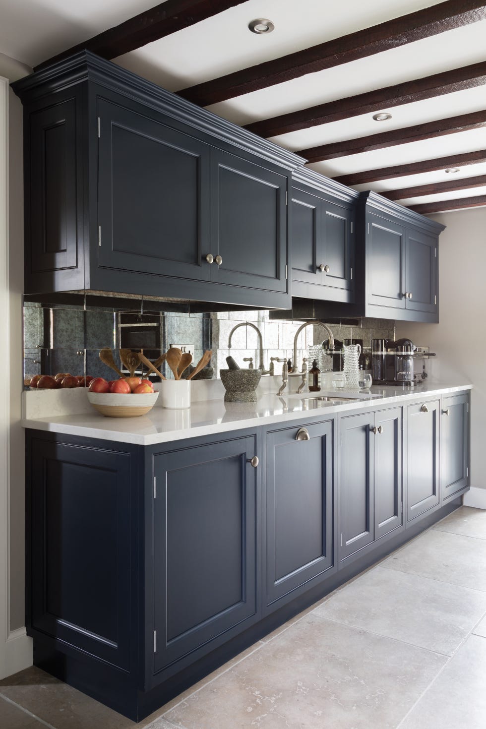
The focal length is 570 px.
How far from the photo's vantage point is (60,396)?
2.28 metres

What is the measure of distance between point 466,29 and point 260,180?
3.48 feet

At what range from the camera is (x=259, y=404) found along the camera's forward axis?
2848 millimetres

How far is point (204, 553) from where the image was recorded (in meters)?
2.06

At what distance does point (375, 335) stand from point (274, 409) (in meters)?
2.33

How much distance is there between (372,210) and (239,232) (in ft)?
4.80

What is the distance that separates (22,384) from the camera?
2195mm

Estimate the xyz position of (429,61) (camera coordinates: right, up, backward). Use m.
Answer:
(0.74, 1.20, -2.25)

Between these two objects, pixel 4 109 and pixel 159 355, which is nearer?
pixel 4 109

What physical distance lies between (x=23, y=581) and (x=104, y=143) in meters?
1.69

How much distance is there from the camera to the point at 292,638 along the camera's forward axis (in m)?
2.43

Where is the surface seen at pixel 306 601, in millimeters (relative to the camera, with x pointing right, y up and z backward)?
(302, -1134, -2717)

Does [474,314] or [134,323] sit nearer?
[134,323]

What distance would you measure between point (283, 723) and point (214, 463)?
2.88ft

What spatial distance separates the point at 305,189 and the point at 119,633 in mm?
2411

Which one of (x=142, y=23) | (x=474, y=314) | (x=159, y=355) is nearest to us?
(x=142, y=23)

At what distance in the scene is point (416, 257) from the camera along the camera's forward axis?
4.30 m

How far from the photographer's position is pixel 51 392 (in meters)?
2.25

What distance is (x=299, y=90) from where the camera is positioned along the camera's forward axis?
2.43m

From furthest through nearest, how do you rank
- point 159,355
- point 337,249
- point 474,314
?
point 474,314, point 337,249, point 159,355

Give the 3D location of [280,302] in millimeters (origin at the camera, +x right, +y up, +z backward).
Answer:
(191, 316, -2906)

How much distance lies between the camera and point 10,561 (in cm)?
219

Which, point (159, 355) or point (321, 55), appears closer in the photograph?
point (321, 55)
